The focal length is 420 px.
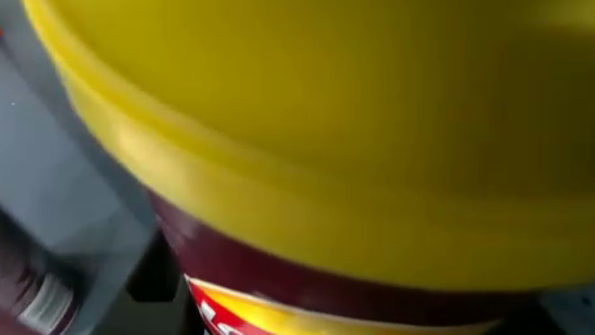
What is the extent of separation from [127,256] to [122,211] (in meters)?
0.038

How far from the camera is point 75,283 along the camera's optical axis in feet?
0.843

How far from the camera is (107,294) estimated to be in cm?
26.3

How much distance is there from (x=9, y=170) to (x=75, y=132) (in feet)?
0.191

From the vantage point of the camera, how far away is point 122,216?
0.979ft

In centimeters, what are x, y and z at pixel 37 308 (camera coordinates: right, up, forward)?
(-13.4, -7.3, 20.6)

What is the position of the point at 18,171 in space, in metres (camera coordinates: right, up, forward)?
(-0.225, -0.003, 0.325)

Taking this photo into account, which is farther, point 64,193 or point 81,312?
point 64,193

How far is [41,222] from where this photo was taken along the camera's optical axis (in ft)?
0.970

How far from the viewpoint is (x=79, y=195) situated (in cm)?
30.9

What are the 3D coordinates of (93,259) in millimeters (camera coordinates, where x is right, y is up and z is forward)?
(-141, -63, 277)

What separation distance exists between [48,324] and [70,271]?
4.8 centimetres

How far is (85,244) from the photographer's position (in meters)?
0.284

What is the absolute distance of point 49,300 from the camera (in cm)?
21.5

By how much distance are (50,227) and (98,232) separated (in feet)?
0.123

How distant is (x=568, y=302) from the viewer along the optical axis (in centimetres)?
28.2

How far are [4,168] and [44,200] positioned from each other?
55 mm

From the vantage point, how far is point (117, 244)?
0.931 feet

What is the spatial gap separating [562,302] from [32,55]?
1.663 ft
